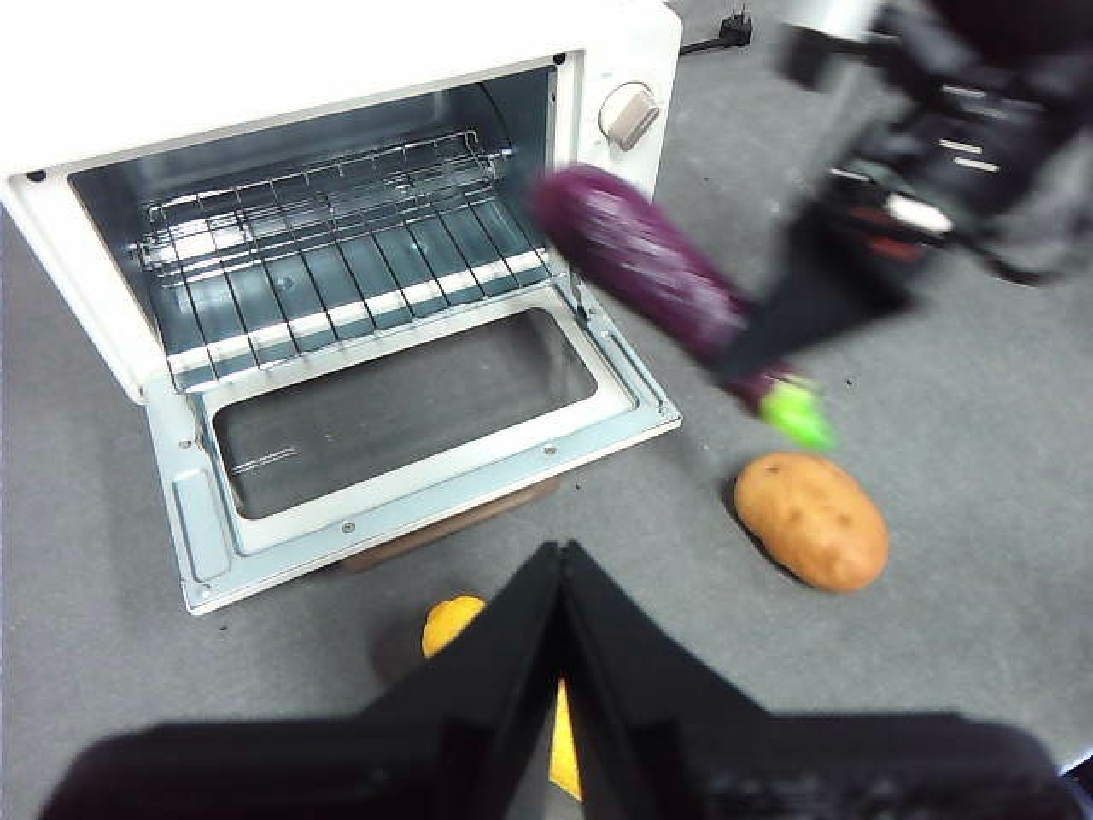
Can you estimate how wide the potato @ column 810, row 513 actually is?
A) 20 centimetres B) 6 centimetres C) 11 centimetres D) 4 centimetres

B

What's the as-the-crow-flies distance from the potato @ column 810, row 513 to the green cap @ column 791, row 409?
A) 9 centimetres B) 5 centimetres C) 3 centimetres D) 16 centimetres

D

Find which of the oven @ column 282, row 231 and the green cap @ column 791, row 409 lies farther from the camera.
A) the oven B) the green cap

A

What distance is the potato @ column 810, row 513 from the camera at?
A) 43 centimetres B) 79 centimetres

A

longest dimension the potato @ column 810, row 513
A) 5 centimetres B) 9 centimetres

B

